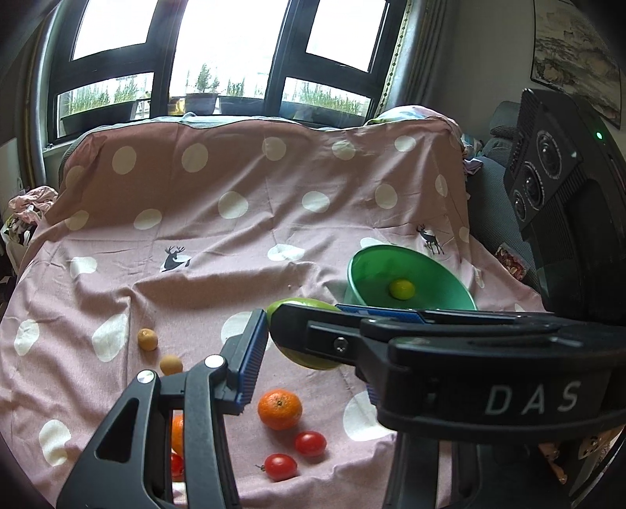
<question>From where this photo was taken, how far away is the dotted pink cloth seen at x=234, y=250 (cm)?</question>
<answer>39.3</answer>
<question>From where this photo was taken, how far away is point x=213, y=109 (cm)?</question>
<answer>100.8</answer>
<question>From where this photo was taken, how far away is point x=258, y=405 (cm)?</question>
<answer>19.4</answer>
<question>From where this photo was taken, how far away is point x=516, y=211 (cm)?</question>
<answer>9.8</answer>
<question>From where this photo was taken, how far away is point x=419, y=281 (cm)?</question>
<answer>38.4</answer>
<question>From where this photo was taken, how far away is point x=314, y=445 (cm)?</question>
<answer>16.9</answer>
